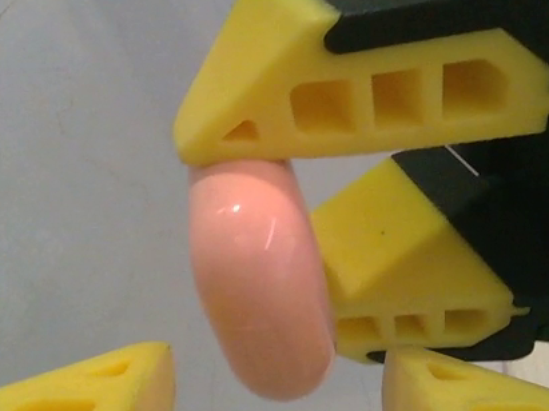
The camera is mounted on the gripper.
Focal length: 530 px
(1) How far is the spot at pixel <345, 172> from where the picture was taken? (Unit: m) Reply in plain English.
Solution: The z-distance from the camera to the spot at pixel <345, 172> is 0.481 meters.
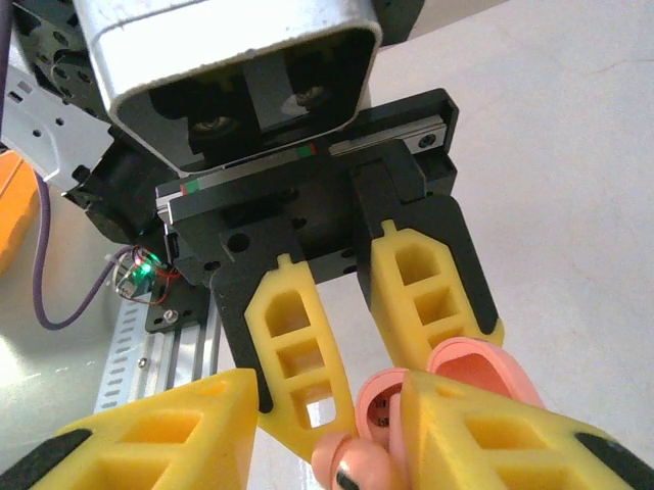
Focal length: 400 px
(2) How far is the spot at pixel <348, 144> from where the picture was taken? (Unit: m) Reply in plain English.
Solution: The z-distance from the camera to the spot at pixel <348, 144> is 0.124 meters.
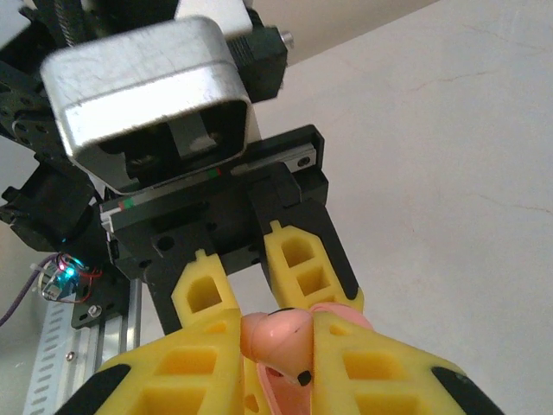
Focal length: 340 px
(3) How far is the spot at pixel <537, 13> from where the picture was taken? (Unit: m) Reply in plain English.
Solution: The z-distance from the camera to the spot at pixel <537, 13> is 0.451 meters.
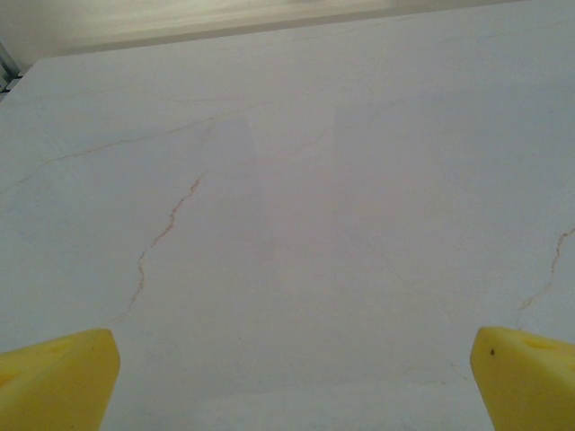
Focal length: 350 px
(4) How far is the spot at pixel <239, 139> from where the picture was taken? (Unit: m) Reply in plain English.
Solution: The z-distance from the camera to the spot at pixel <239, 139> is 0.257 meters.
